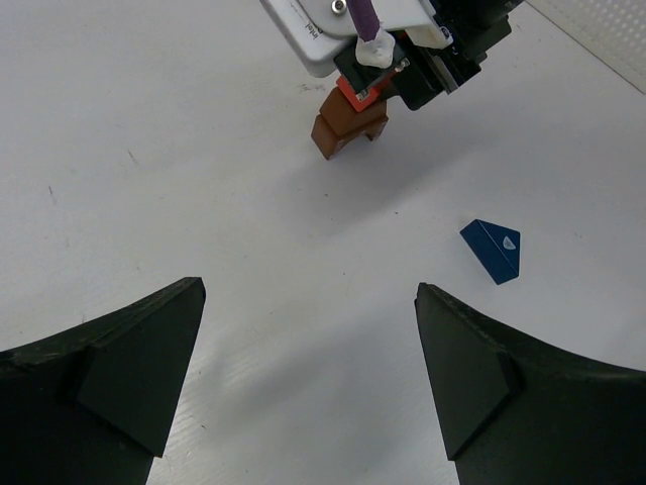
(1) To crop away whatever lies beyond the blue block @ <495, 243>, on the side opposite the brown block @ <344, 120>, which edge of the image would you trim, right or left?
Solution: right
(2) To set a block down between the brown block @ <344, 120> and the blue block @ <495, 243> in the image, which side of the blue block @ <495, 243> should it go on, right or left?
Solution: left
